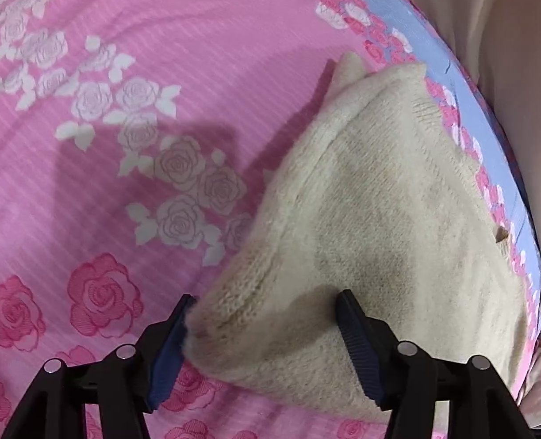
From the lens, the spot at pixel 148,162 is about 115 millimeters away.
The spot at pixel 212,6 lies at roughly 141 millimeters from the camera.
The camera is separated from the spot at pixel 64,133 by 96 millimeters.
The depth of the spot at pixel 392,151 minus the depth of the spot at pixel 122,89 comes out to 46 millimeters.
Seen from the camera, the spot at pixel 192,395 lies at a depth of 109 millimeters.
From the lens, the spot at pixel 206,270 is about 121 millimeters away.
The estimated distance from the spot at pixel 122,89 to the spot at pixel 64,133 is 37 millimeters.
